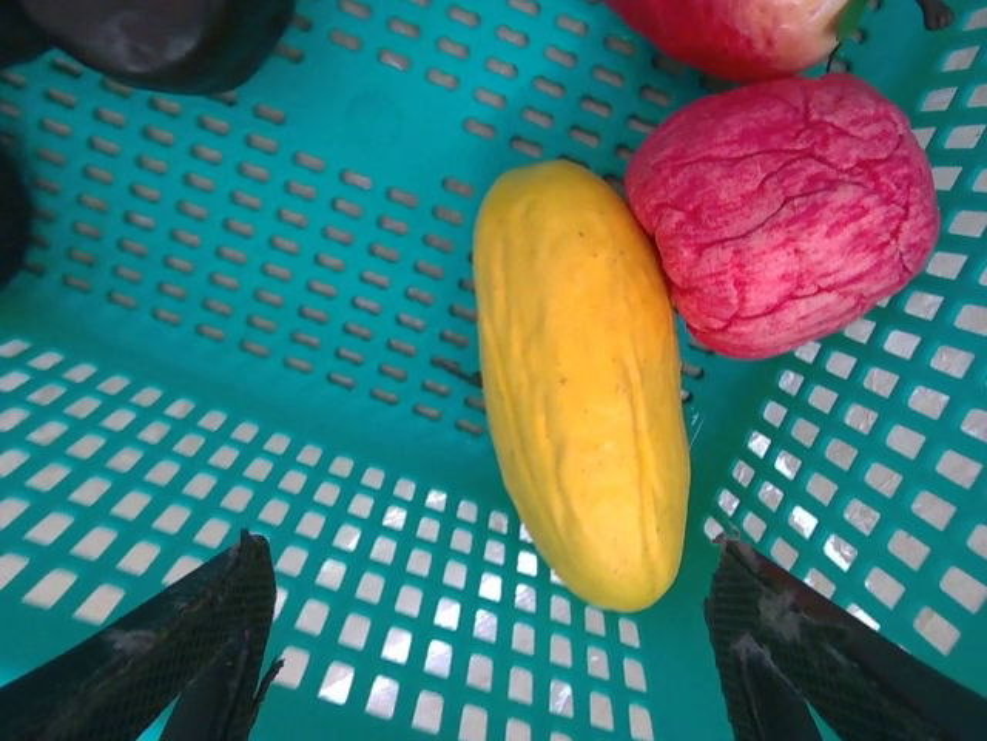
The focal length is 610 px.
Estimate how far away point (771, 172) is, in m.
0.129
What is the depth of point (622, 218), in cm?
14.9
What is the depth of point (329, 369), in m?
0.202
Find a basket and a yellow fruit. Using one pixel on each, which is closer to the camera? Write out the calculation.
Basket: at (238, 317), depth ≈ 19.8 cm
Yellow fruit: at (580, 363), depth ≈ 14.3 cm
Comparison: 14.3 < 19.8
Closer to the camera: yellow fruit
